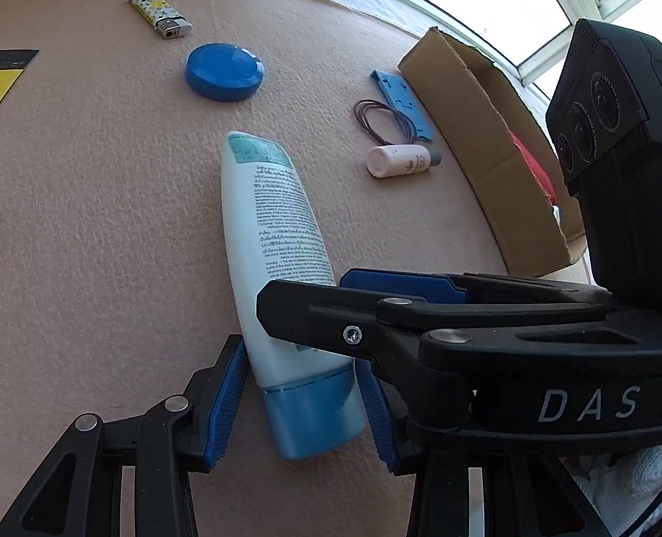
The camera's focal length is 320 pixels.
Operator: In terms of distance to the camera, which is greater: the pink foam mat located at (96, 271) or the blue lid located at (224, 72)?
A: the blue lid B: the pink foam mat
Robot: A
Operator: Taking 20cm as the threshold, is the point at (117, 248) beyond it from the camera?
A: No B: Yes
Robot: A
Operator: Depth reading at the white tube located at (273, 239)?
A: 11.6cm B: 1.2cm C: 5.4cm D: 2.5cm
Robot: A
Operator: From the camera, how far is the lighter located at (158, 13)?
A: 14.5cm B: 24.5cm
Robot: A
Operator: How far is the open cardboard box located at (485, 142) beyond the point at (95, 309) as seen from the camera?
A: 24.2cm B: 43.1cm C: 7.6cm D: 13.6cm
Robot: D
